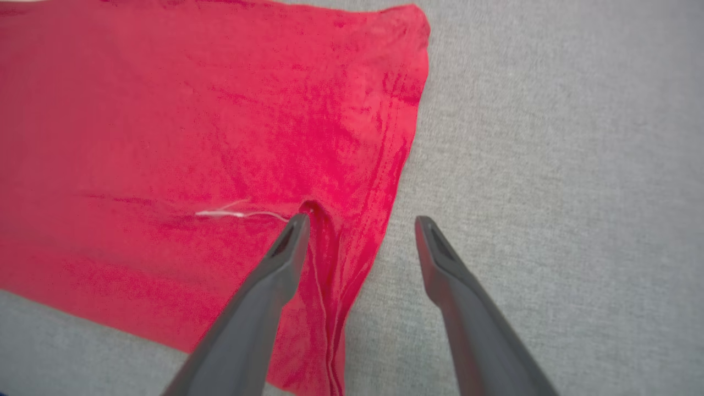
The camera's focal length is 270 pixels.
If I'm looking through this camera, how far away is pixel (328, 267)? approximately 14.5 cm
Pixel (309, 23) vs pixel (588, 170): is the first one farther from the camera? Write 1 for yes and 0 for no. 1
Estimate the camera's range to pixel (646, 251). approximately 14.2 cm
